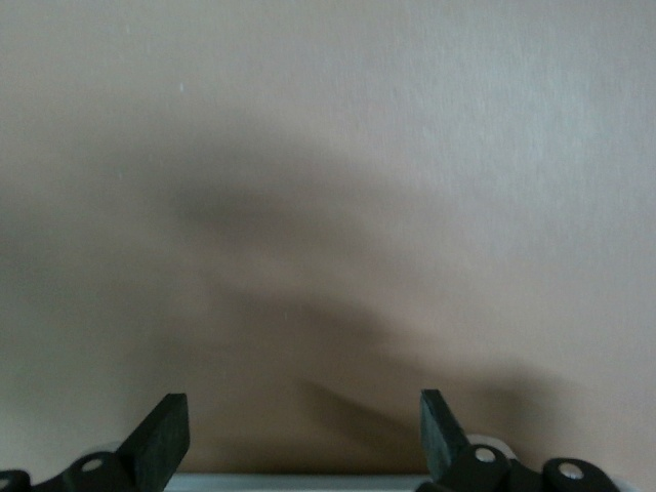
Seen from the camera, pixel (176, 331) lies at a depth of 8.2 inches.
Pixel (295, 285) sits 7.6 inches from the camera.
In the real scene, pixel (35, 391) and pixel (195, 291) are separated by 4.9 inches, point to point.
